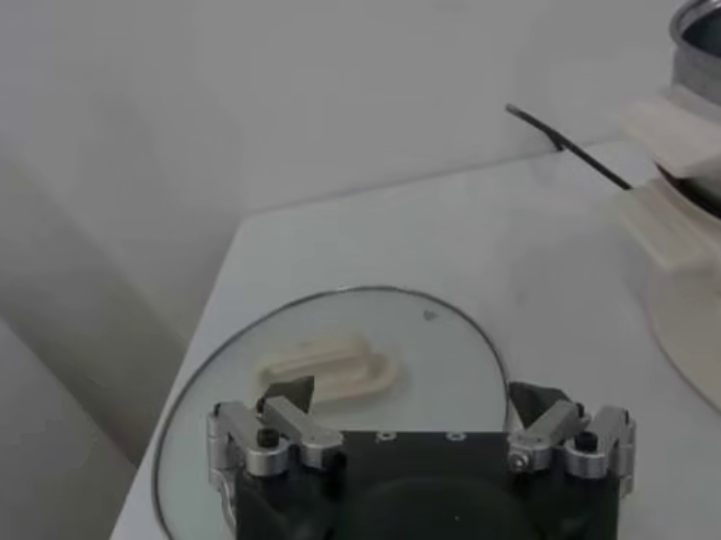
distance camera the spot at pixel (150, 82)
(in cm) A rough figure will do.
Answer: 59 cm
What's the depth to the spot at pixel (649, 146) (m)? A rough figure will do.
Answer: 0.23 m
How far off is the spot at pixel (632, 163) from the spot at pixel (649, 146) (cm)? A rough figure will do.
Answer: 40 cm
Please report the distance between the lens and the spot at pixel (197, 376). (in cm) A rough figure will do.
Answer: 45 cm
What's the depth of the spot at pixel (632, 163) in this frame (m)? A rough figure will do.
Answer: 0.58 m
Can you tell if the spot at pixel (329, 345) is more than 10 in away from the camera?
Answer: Yes
